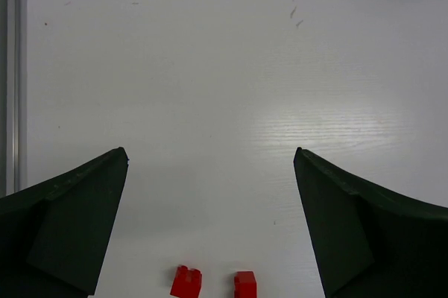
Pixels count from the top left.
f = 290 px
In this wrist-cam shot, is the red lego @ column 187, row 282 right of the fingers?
Nope.
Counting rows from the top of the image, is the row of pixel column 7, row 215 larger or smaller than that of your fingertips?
Larger.
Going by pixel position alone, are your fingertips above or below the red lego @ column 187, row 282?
Above.
